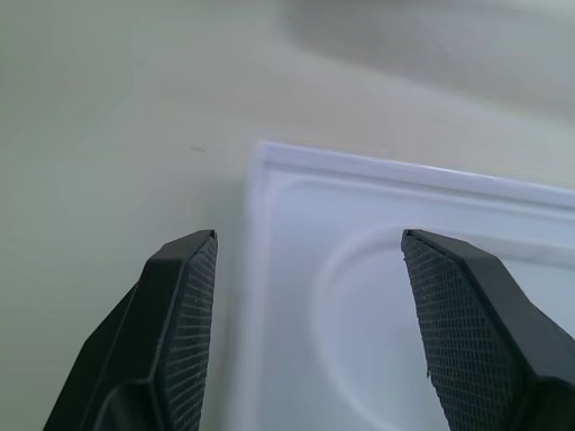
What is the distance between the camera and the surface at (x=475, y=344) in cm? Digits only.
6.8
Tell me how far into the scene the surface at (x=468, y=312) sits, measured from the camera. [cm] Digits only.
7.0
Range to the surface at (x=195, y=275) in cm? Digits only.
7.8
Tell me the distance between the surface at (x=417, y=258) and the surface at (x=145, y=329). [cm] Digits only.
5.9
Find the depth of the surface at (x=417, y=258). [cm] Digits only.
9.6
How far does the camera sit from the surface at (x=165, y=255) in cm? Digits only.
7.7
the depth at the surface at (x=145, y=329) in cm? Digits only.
6.3
